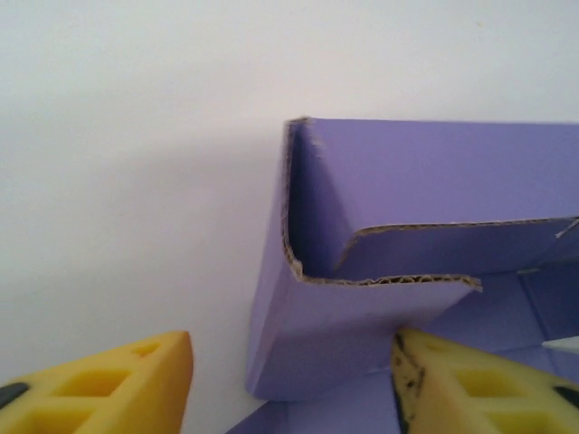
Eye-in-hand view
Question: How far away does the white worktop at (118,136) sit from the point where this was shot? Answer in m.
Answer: Looks like 0.189m.

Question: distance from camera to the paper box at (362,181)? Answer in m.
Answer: 0.073m.

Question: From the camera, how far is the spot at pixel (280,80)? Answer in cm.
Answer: Maybe 23.1cm.

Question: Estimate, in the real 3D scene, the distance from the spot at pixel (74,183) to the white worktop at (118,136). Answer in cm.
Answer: Just about 3.5cm.

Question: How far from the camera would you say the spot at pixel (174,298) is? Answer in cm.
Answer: The camera is 15.7cm from the spot at pixel (174,298).

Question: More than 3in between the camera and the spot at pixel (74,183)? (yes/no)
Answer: Yes

